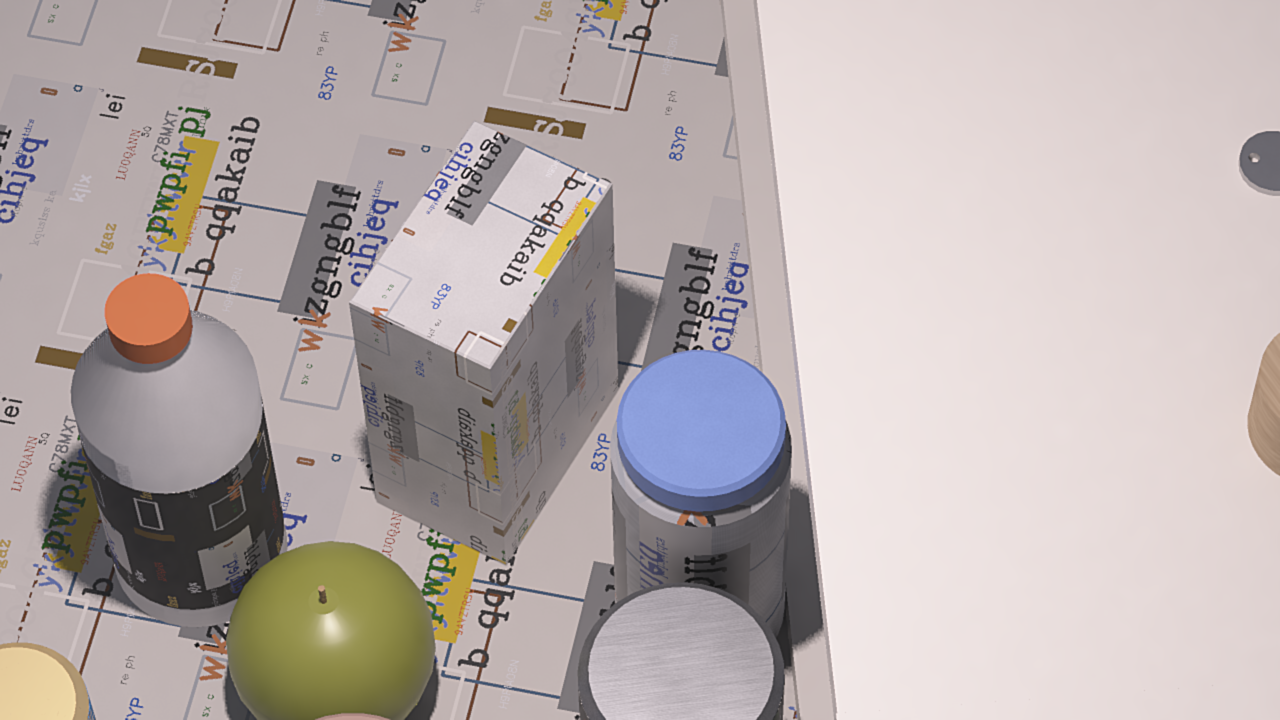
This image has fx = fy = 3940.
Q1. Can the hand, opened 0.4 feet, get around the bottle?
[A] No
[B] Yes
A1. [B]

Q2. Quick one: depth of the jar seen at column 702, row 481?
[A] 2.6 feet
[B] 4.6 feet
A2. [B]

